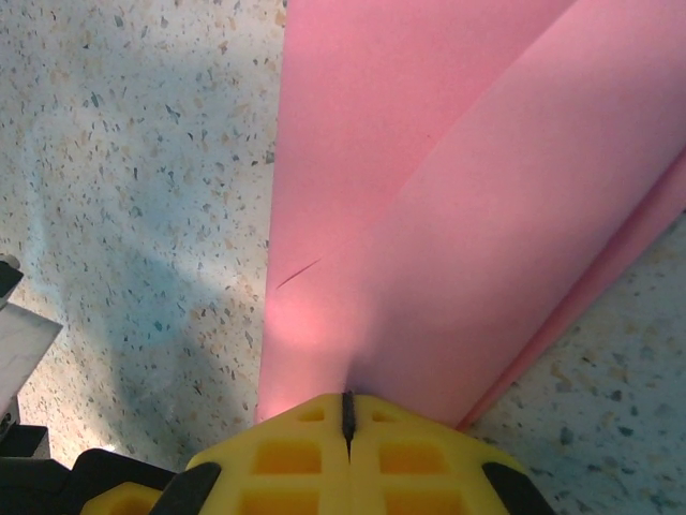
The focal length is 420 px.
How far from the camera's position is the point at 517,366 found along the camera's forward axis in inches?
2.87

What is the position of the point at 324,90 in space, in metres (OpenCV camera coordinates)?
(-0.004, -0.033, 0.081)

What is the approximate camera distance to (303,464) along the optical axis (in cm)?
7.2

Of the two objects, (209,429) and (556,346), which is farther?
(209,429)

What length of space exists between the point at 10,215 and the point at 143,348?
0.349ft

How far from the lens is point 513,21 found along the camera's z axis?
6.2 centimetres

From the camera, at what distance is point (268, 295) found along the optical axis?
10.4 centimetres

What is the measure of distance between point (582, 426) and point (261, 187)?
80 millimetres

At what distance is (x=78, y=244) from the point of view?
0.15 meters

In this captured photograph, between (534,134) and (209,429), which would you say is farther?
(209,429)

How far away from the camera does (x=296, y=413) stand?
8.0 centimetres

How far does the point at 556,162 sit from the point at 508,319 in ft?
0.08

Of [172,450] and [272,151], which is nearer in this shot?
[272,151]

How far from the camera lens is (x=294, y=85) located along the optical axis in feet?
0.29

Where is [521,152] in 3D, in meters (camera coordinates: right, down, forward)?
(0.026, -0.016, 0.062)

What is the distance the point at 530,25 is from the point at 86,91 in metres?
0.13

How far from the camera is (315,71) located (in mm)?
82

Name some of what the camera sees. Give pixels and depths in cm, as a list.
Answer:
- pink sheet [450, 215]: 6.9 cm
